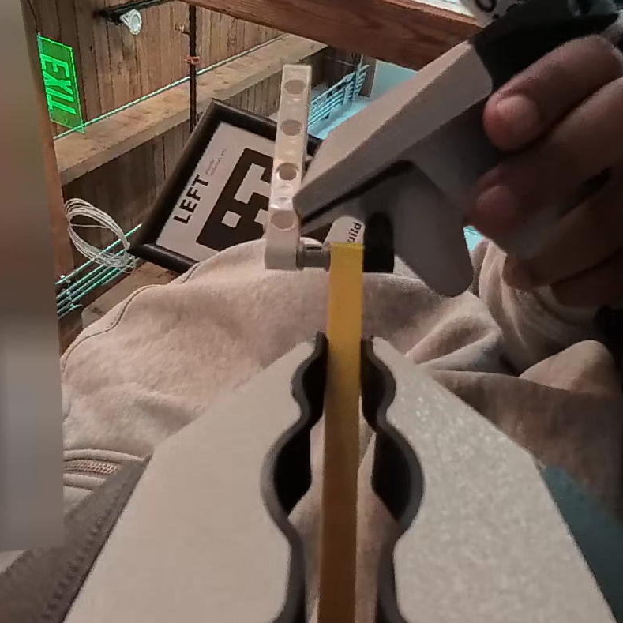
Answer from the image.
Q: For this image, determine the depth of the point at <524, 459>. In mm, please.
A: around 91 millimetres
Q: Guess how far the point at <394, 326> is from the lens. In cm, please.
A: around 32.3 centimetres
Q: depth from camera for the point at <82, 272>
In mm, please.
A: around 3687 millimetres
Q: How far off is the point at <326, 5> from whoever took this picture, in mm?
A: around 2027 millimetres
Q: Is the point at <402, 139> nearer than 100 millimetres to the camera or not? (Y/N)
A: N
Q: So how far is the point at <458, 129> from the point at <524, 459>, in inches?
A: around 4.5 inches
